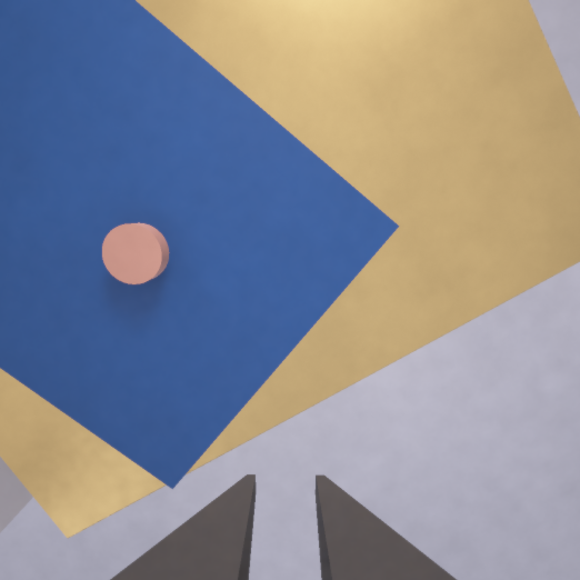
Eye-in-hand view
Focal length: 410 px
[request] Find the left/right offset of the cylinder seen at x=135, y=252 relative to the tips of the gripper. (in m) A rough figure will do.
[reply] Left 0.13 m
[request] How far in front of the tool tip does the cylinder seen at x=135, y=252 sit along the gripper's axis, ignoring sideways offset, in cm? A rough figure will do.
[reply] 27 cm
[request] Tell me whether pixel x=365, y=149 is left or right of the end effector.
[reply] Right
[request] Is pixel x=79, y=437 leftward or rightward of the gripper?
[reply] Left
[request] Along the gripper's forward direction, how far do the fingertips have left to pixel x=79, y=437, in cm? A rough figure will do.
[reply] 29 cm
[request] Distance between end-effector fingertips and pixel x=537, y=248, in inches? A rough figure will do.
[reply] 14 in
